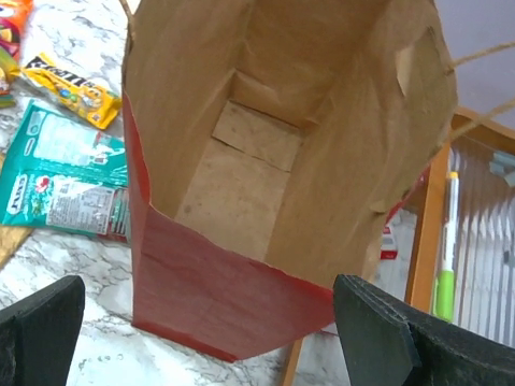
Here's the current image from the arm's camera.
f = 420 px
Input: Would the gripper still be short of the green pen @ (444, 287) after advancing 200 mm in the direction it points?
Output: no
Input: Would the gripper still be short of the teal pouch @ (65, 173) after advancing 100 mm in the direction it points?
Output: yes
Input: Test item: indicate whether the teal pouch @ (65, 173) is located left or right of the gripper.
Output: left
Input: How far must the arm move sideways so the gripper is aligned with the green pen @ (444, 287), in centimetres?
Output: 18.5 to the right
